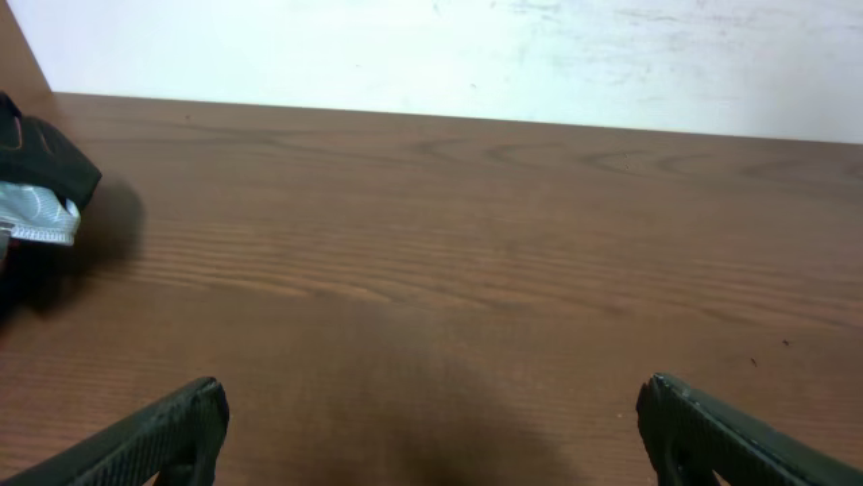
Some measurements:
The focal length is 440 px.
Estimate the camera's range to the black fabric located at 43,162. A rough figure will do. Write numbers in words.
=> Twenty-eight centimetres.
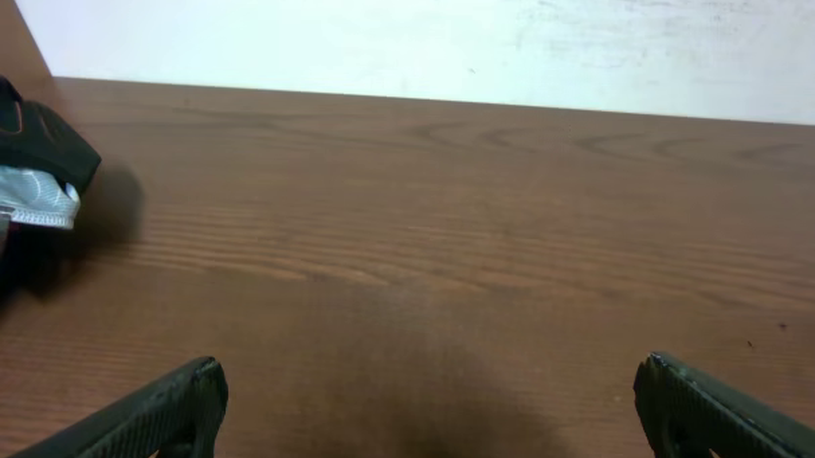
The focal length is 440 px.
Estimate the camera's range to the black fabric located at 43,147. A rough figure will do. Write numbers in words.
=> Twenty-eight centimetres.
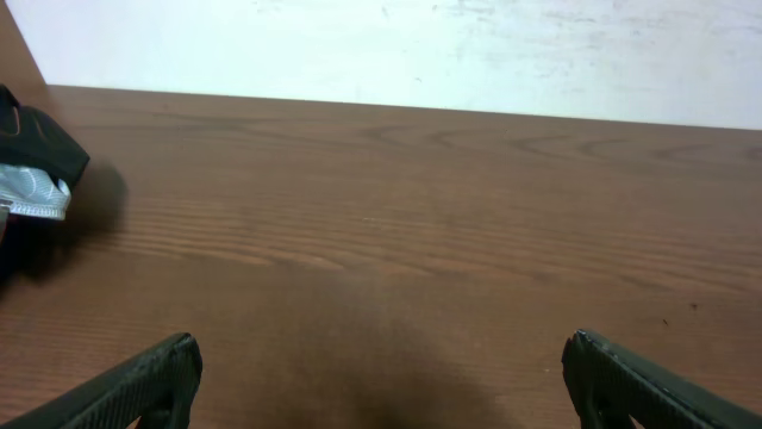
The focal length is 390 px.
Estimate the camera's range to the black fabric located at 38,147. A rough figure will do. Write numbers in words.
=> Twenty-eight centimetres.
